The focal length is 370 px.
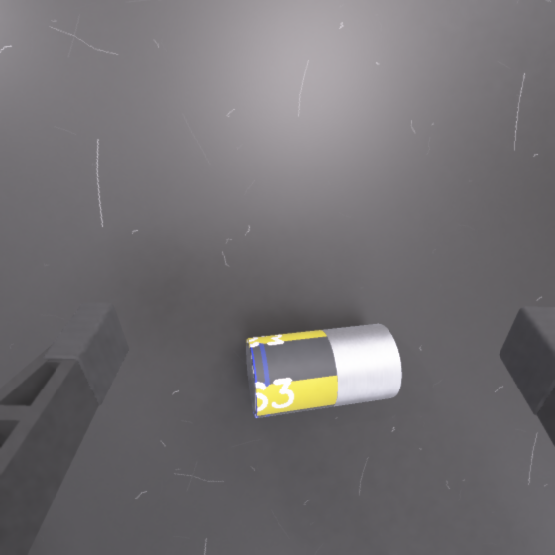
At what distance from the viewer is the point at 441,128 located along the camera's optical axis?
0.566 ft

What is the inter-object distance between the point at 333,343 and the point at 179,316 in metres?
0.068

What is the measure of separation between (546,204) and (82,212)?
219 millimetres

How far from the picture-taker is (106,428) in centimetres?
16.8

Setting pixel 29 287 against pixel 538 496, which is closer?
pixel 29 287

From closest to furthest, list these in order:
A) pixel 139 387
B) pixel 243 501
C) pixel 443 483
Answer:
pixel 139 387, pixel 243 501, pixel 443 483

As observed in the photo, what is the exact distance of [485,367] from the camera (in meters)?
0.201

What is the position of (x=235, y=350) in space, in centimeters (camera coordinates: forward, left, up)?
(17.3, 1.9, -3.4)

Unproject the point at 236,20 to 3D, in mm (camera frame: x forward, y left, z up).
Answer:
(148, 16, 102)

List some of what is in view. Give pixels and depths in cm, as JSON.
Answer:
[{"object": "battery", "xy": [321, 369], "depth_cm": 14.8}]

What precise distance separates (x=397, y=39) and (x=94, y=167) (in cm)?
13.8

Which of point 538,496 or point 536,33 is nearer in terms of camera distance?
point 536,33

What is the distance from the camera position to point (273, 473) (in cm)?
18.9

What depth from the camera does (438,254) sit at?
0.604ft

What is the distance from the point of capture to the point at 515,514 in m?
0.225

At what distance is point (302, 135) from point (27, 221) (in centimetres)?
11.7

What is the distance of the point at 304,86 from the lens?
0.518 feet

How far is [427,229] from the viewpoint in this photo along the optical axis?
0.180 m
